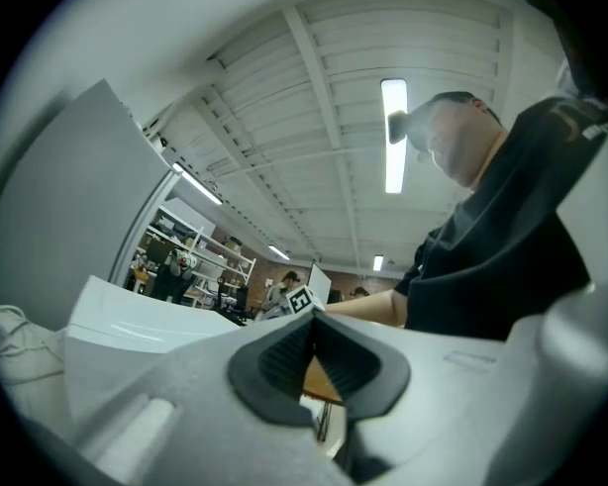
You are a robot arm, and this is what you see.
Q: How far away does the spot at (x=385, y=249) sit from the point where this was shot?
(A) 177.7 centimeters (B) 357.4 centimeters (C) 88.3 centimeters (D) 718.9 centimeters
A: (B)
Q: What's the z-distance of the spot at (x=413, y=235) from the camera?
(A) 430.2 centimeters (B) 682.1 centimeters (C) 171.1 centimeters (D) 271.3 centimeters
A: (D)
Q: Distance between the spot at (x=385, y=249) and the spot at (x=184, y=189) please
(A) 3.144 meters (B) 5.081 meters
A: (B)
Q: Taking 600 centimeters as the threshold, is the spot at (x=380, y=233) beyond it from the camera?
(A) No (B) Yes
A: (A)
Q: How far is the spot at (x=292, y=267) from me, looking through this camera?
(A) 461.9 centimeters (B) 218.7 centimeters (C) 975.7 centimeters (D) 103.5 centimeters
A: (A)
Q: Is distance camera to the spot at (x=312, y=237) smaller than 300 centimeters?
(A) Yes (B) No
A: (B)
